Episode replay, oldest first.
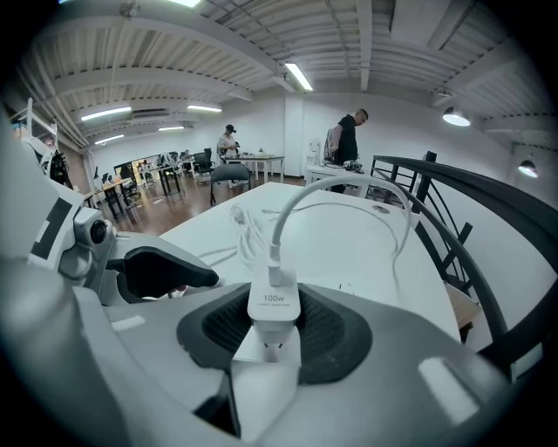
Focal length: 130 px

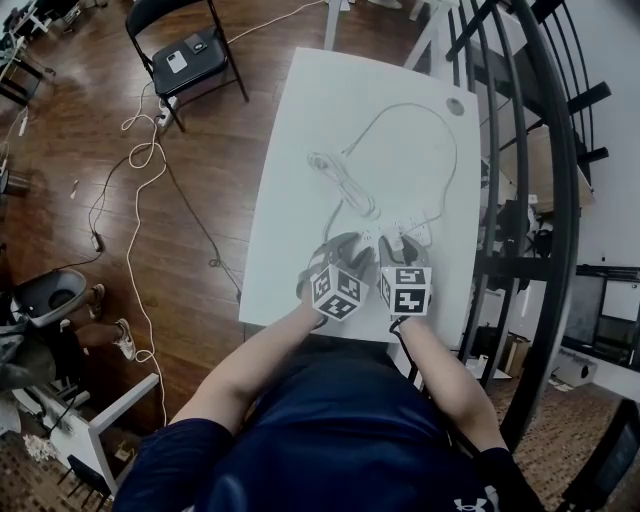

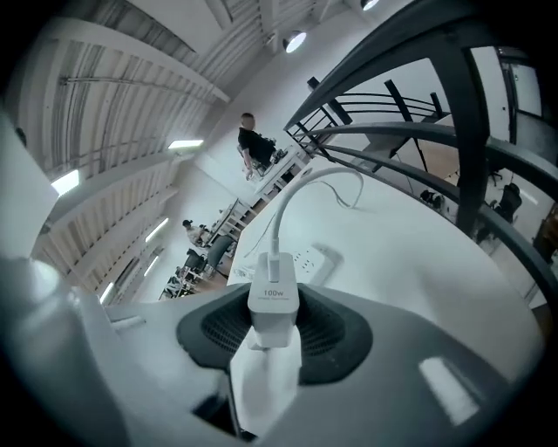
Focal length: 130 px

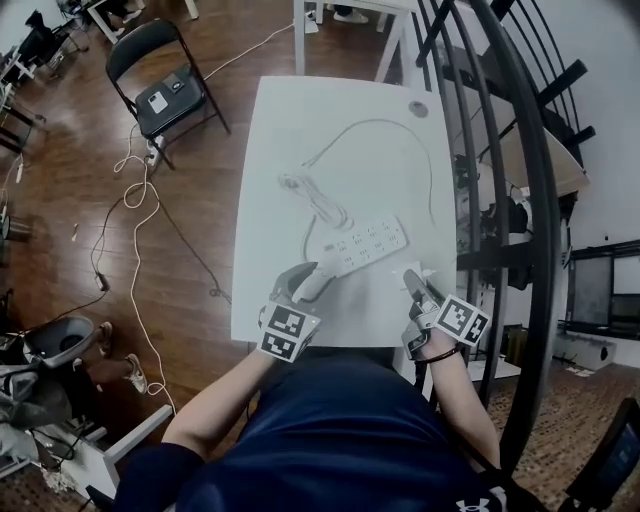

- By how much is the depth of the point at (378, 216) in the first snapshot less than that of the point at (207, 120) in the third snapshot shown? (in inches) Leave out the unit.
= 100.3
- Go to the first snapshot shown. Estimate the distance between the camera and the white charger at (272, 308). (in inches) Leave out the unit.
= 3.1
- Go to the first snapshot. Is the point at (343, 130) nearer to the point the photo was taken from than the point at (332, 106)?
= yes
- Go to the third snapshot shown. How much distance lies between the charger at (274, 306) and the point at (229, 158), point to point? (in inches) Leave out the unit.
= 162.8
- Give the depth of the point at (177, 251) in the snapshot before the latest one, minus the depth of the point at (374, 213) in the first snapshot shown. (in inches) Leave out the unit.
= 173.2
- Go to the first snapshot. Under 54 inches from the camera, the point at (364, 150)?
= no
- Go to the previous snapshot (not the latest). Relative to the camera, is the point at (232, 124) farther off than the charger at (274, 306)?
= yes
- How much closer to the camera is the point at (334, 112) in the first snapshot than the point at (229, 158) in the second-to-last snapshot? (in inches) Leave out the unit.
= 34.0
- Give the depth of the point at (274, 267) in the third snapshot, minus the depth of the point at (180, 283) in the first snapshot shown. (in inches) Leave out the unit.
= -1.2
